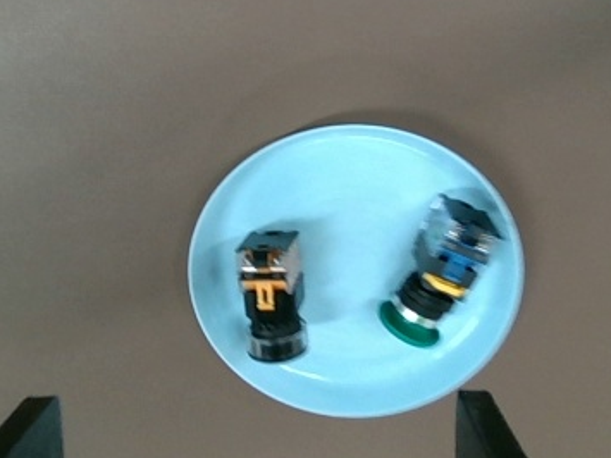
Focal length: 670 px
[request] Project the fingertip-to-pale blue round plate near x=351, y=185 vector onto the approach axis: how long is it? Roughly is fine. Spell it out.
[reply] Two hundred eleven millimetres
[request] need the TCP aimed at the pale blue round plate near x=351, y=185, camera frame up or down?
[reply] Up
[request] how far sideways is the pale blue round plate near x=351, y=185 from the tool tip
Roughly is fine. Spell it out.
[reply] Right by thirty-six millimetres
